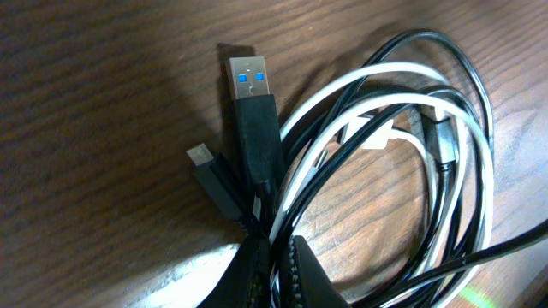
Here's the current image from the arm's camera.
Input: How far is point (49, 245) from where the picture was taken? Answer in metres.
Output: 0.077
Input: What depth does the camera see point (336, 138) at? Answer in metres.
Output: 0.114
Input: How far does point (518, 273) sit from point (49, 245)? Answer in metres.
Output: 0.325
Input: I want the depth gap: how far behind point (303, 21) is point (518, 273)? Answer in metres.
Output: 0.139
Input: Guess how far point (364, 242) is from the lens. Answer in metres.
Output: 0.137
